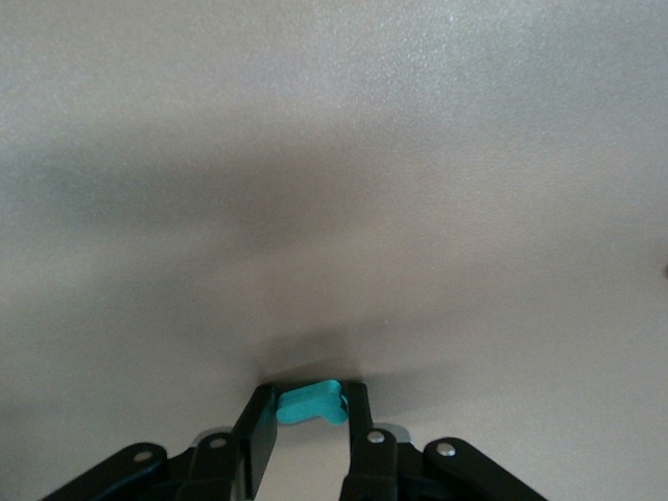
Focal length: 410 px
The estimated depth of the point at [539, 17] from the camera is 11.7 centimeters.
The distance from the camera to the point at [392, 132] is 12.5 centimeters.
Looking at the point at [485, 422] and the point at [247, 260], the camera sits closer to the point at [247, 260].
Relative to the camera, the point at [482, 427] sits at a depth of 16.9 centimeters.
In the real scene, the point at [539, 17] and the point at [481, 454] are separated by 12.4 centimeters, point to point.
From the look of it, the point at [180, 128] is 12.0 centimeters from the camera.
The point at [481, 454] sits 10.7 centimeters from the camera.
